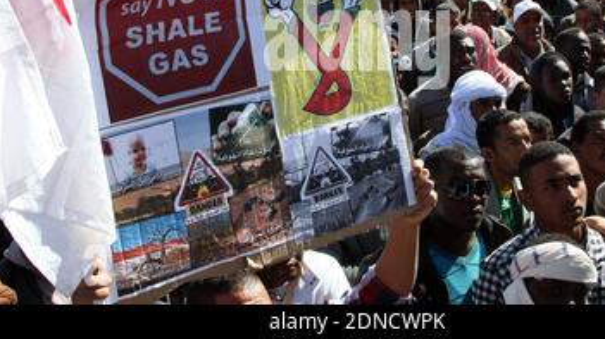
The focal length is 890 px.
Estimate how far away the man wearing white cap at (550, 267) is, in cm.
260.9
